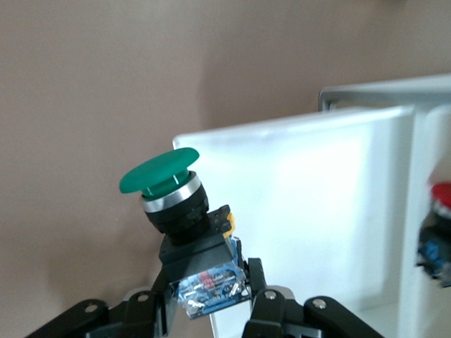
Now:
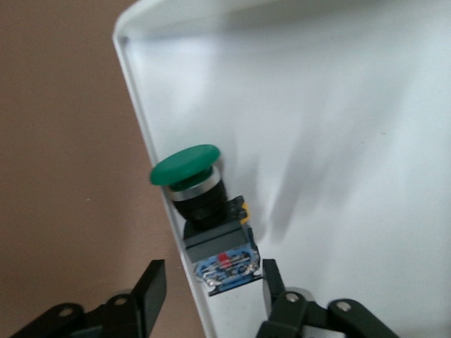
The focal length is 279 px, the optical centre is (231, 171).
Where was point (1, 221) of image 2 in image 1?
[45, 233]
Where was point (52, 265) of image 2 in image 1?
[81, 266]
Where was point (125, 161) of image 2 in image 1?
hidden
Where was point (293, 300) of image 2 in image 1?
on the gripper
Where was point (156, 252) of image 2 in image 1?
hidden
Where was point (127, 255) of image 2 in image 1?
[140, 258]
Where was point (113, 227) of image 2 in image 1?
[131, 238]
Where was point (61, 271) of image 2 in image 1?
[88, 270]
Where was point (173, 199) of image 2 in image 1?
moved
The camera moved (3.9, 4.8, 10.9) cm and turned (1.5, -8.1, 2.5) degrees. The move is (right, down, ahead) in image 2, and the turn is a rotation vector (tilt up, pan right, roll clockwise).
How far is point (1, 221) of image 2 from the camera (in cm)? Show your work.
Match in image 1: (45, 233)
Lens distortion: small
With the camera's turn undone = (45, 233) rotated by (-1.5, 8.1, -2.5) degrees = (99, 242)
Disparity in x = 99 - 1 = 98 px
Pixels from centre = 99 - 231 = -132 px
Depth = (focal length × move right - pixels from centre × move ahead) / disparity = (279 × 3.9 - (-132) × 10.9) / 98 = (1088.1 - (-1438.8)) / 98 = 2526.9 / 98 = 25.8 cm
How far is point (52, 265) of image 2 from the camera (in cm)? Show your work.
Match in image 1: (81, 266)
Lens distortion: small
With the camera's turn undone = (81, 266) rotated by (-1.5, 8.1, -2.5) degrees = (132, 273)
Disparity in x = 132 - 52 = 80 px
Pixels from centre = 132 - 231 = -99 px
Depth = (focal length × move right - pixels from centre × move ahead) / disparity = (279 × 3.9 - (-99) × 10.9) / 80 = (1088.1 - (-1079.1)) / 80 = 2167.2 / 80 = 27.1 cm
